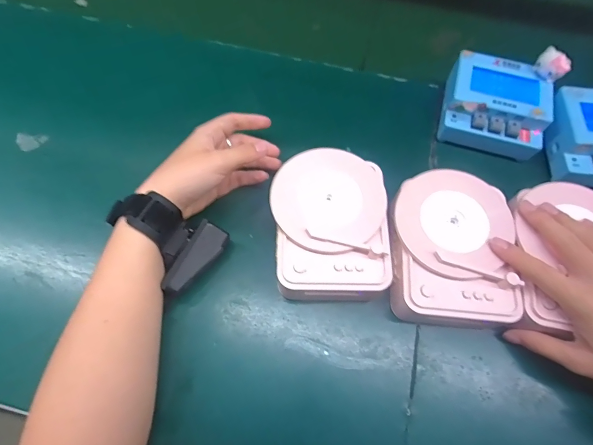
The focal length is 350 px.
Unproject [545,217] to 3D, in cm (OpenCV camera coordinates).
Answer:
(20.5, -0.4, 28.9)

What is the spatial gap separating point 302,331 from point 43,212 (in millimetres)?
1284

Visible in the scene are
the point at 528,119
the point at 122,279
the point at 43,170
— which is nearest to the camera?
the point at 122,279

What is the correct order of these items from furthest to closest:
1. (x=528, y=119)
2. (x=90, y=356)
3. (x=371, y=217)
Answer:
(x=528, y=119)
(x=371, y=217)
(x=90, y=356)

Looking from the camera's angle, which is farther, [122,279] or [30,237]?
[30,237]

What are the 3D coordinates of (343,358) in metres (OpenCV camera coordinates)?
(0.042, 0.121, 0.312)

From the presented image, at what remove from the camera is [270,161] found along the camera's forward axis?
0.361 m

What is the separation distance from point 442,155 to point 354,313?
20.6 cm

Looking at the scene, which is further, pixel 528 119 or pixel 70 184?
pixel 70 184

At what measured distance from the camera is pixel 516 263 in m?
0.284

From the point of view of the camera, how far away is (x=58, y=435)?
222 millimetres

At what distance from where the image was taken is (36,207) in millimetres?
1239

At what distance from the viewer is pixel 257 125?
1.187 feet

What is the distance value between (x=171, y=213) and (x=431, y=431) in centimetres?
27.8

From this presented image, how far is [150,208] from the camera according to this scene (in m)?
0.284

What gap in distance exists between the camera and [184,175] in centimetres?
29.8

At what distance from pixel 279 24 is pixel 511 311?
1.514ft

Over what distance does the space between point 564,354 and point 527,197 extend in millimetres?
135

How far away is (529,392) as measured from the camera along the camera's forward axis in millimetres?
298

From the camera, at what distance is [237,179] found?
36.5 centimetres

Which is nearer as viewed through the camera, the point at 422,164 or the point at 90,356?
the point at 90,356

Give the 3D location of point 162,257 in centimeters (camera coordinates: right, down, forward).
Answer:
(-11.4, 3.0, 29.9)

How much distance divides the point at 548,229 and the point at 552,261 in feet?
0.090
